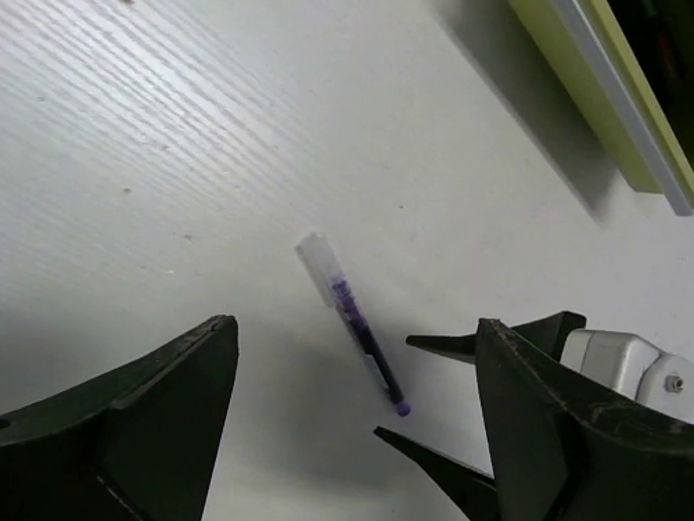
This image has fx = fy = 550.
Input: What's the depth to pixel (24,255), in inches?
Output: 8.7 in
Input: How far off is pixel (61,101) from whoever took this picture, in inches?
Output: 8.7 in
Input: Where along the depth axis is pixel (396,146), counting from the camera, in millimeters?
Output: 323 mm
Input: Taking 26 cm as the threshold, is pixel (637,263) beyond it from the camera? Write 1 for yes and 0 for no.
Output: 1
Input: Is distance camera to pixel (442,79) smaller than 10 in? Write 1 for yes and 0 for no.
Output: 0
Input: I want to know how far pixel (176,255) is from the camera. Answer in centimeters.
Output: 25.8 cm
